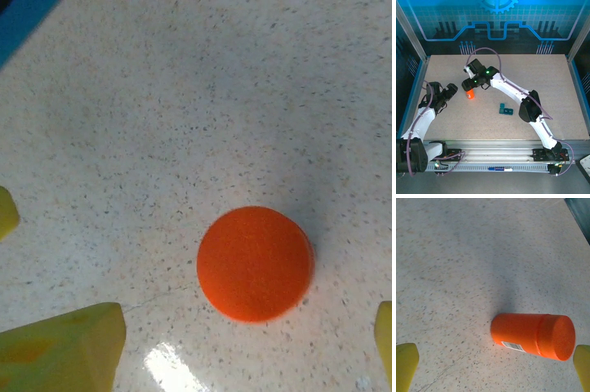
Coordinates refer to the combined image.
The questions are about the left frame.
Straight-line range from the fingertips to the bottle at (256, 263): 45 mm.
